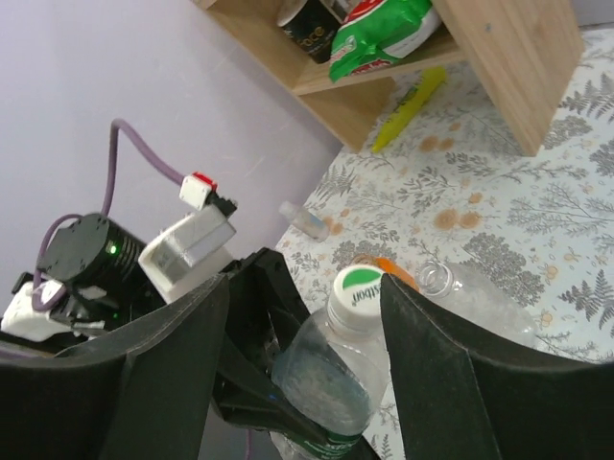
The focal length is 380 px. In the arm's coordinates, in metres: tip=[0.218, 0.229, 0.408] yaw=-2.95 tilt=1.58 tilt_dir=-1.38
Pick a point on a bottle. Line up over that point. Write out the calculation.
Bottle: pixel (331, 373)
Spot straight below the gripper: (576, 445)
Gap right in the image ≈ -0.055 m
Gap up in the image ≈ 0.000 m
Image right, in the arm's axes = (cos(yaw), sin(yaw)) = (cos(-2.95), sin(-2.95)) = (-0.982, -0.190)
Image up, in the arm's axes = (-sin(yaw), cos(yaw)) = (0.190, -0.982)
Move = gap right × image right + gap up × image up = -0.055 × (-0.982, -0.190) + 0.000 × (0.190, -0.982) = (0.054, 0.010) m
Goal = tip + move = (0.218, 0.229) + (0.054, 0.010) = (0.272, 0.239) m
Length of the move = √(0.054² + 0.010²) = 0.055 m
Already lined up (within 0.02 m)? 0.055 ≥ 0.02, so no
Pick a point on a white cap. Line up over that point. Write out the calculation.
White cap: pixel (355, 313)
Spot straight below the gripper: (576, 445)
Gap right in the image ≈ -0.008 m
Gap up in the image ≈ 0.009 m
Image right, in the arm's axes = (cos(yaw), sin(yaw)) = (cos(-2.95), sin(-2.95)) = (-0.982, -0.190)
Image up, in the arm's axes = (-sin(yaw), cos(yaw)) = (0.190, -0.982)
Move = gap right × image right + gap up × image up = -0.008 × (-0.982, -0.190) + 0.009 × (0.190, -0.982) = (0.010, -0.007) m
Goal = tip + move = (0.218, 0.229) + (0.010, -0.007) = (0.228, 0.222) m
Length of the move = √(0.010² + (-0.007)²) = 0.012 m
Already lined up (within 0.02 m)? 0.012 < 0.02, so yes
